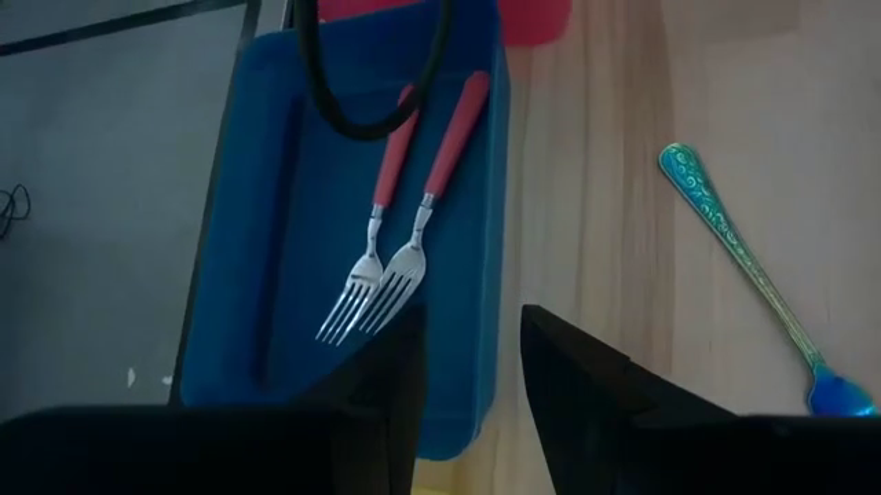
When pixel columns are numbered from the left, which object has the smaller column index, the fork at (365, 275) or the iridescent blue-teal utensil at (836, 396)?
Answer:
the fork
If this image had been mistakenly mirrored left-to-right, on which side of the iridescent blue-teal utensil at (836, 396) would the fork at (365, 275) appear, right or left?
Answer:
right
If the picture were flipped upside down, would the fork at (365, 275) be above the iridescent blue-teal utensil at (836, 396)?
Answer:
no
